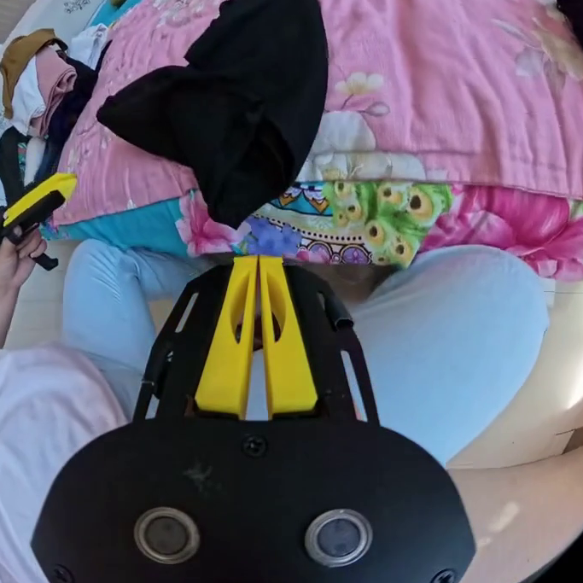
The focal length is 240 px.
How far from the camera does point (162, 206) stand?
276mm

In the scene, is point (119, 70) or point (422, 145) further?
point (119, 70)

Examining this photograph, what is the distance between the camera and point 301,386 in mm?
68

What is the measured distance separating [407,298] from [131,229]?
41.8 centimetres

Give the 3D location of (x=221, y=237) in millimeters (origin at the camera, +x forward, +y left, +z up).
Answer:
(273, 83, 64)

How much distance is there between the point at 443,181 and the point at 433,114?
0.051 m

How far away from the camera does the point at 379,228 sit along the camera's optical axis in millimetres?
196

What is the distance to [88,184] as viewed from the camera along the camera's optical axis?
337mm

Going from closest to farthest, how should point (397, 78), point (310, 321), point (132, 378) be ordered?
point (310, 321)
point (397, 78)
point (132, 378)

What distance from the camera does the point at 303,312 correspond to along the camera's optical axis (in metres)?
0.089

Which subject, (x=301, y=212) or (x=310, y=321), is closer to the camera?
(x=310, y=321)

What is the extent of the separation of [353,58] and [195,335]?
0.761 ft

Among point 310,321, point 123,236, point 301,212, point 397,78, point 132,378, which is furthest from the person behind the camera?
point 123,236

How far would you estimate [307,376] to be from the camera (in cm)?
7.0

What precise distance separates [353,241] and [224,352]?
0.173m

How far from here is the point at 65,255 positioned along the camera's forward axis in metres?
0.862

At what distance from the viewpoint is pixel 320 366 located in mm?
73

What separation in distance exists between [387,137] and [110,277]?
472 millimetres

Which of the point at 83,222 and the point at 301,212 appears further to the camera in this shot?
the point at 83,222

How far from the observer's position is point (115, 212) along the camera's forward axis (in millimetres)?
326

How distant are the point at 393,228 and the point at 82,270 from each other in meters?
0.513

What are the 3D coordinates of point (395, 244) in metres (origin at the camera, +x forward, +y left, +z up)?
(0.196, -0.091, 0.038)

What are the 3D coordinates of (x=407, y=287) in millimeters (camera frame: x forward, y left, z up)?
(197, -100, 2)
